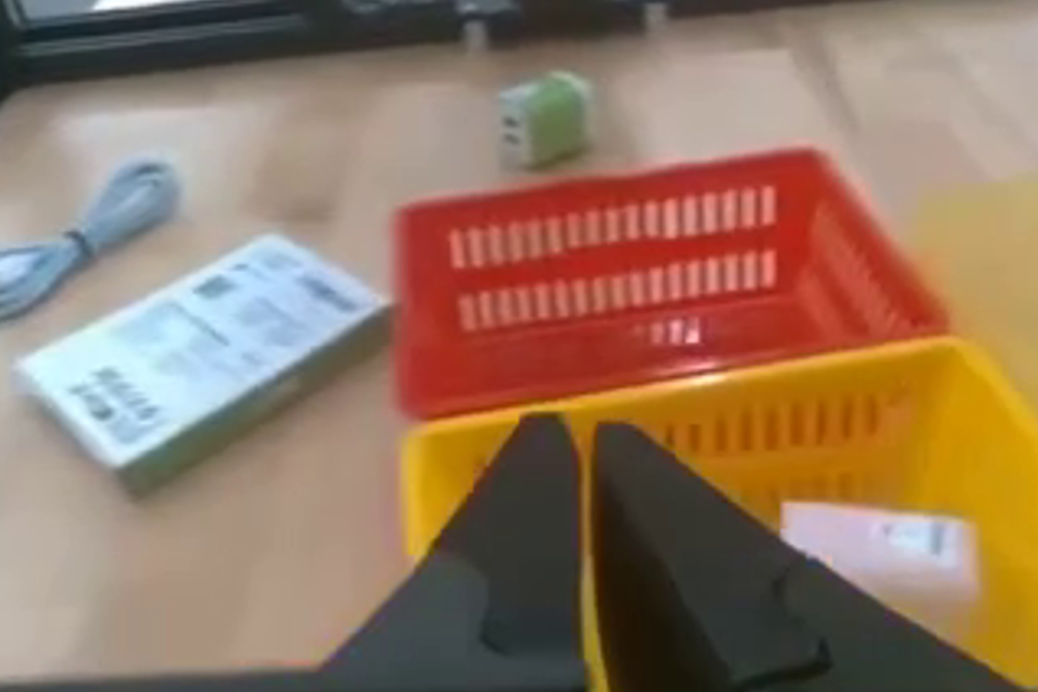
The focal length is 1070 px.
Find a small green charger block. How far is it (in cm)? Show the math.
Location: (543, 109)
Opposite edges: (501, 120), (589, 120)
Size in the image = 589 − 501 = 88 px
Physical size ≈ 4.2 cm
Depth = focal length × physical size / size in the image = 1070 × 4.2 / 88 = 51.1 cm
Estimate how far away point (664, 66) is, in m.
0.596
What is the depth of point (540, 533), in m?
0.078
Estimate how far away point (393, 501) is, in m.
0.338
